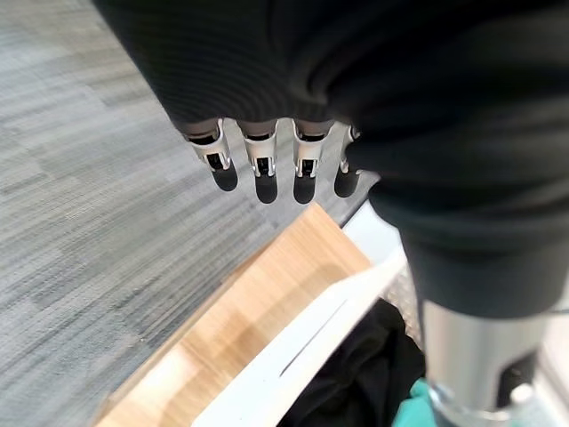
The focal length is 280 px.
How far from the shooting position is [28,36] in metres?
0.677

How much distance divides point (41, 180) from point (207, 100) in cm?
71.6

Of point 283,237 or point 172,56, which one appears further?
point 283,237

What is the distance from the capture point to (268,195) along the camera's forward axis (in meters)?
0.200

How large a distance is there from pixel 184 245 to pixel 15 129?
1.401ft

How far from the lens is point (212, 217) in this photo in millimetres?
744

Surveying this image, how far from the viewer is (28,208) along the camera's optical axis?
55.2 centimetres

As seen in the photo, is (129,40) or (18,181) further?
(18,181)

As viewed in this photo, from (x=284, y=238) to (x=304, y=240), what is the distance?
0.028m

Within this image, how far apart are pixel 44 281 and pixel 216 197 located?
1.323ft

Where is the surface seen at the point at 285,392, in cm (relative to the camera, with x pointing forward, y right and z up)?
(16.9, -0.3, -9.8)

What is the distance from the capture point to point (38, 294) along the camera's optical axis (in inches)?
20.17

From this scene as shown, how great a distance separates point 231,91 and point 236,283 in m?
0.251

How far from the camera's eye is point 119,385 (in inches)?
20.67

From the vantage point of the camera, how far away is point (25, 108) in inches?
24.38

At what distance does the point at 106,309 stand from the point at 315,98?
25.48 inches

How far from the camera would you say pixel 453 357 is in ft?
0.202

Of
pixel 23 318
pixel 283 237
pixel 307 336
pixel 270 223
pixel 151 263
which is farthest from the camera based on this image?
pixel 270 223

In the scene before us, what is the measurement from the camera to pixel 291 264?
0.338 metres

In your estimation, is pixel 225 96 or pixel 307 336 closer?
pixel 225 96

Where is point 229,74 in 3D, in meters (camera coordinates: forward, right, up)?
(0.063, -0.014, 0.035)

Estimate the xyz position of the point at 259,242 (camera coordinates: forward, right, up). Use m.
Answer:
(0.791, -0.090, -0.035)

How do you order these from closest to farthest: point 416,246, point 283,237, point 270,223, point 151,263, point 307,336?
1. point 416,246
2. point 307,336
3. point 283,237
4. point 151,263
5. point 270,223
